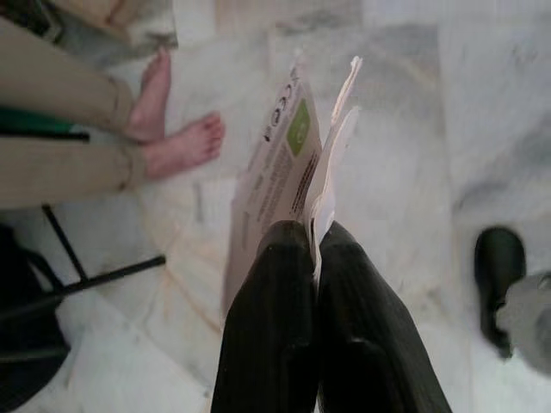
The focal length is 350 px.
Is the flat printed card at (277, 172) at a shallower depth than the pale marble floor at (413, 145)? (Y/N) Y
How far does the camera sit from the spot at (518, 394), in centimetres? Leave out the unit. 56.2
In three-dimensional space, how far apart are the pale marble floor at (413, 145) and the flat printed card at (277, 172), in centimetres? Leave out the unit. 56.2
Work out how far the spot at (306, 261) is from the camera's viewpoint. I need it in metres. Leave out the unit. 0.068
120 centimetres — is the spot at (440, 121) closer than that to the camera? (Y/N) Y
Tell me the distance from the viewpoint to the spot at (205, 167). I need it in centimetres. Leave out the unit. 80.7
